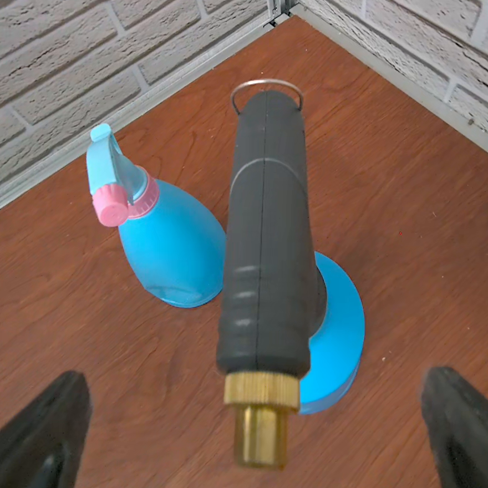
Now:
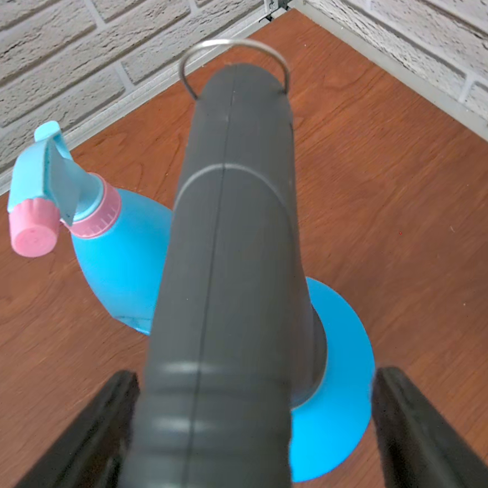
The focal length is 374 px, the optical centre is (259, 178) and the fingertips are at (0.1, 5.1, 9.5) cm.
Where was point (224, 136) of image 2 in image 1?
[263, 140]
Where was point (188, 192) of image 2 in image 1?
[241, 176]
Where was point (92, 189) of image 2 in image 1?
[139, 178]
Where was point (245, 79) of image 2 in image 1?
[274, 101]
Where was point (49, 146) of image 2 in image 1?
[110, 144]
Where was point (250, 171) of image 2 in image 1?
[281, 162]
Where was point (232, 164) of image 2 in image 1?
[269, 158]
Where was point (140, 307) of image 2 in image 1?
[171, 278]
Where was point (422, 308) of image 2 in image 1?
[407, 279]
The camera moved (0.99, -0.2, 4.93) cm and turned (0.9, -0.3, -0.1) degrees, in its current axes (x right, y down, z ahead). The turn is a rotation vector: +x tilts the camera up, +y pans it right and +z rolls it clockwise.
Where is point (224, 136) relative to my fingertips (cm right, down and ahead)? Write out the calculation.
In image 1: (263, 140)
Lens distortion: small
Without the rotation = (263, 140) rotated by (-0.9, 0.3, 0.1) degrees = (265, 146)
Shift in x = 265 − 224 = 41 px
Pixels from centre = 265 − 259 = 6 px
Depth = (focal length × move right − pixels from centre × move ahead) / shift = (374 × 0.99 − 6 × 4.93) / 41 = (370.26 − 29.58) / 41 = 340.68 / 41 = 8.3 cm
Right of the camera = (x − centre x) × depth / focal length = (224 − 259) × 8.3 / 374 = -0.8 cm
Down from the camera = (y − centre y) × depth / focal length = (136 − 178) × 8.3 / 374 = -0.9 cm
Offset = (right, down, depth) − fingertips = (-0.8, -0.9, 8.3) − (0.1, 5.1, 9.5) = (-0.9, -6.0, -1.2) cm
Between the fingers? no
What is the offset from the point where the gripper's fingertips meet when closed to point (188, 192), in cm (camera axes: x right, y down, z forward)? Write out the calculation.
In image 1: (241, 176)
Lens distortion: small
Without the rotation = (241, 176) rotated by (-0.9, 0.3, 0.1) degrees = (243, 182)
Shift in x = 243 − 188 = 55 px
Pixels from centre = 243 − 259 = -16 px
Depth = (focal length × move right − pixels from centre × move ahead) / shift = (374 × 0.99 − (-16) × 4.93) / 55 = (370.26 − (-78.88)) / 55 = 449.14 / 55 = 8.2 cm
Right of the camera = (x − centre x) × depth / focal length = (188 − 259) × 8.2 / 374 = -1.6 cm
Down from the camera = (y − centre y) × depth / focal length = (192 − 178) × 8.2 / 374 = 0.3 cm
Offset = (right, down, depth) − fingertips = (-1.6, 0.3, 8.2) − (0.1, 5.1, 9.5) = (-1.7, -4.8, -1.3) cm
Between the fingers? no
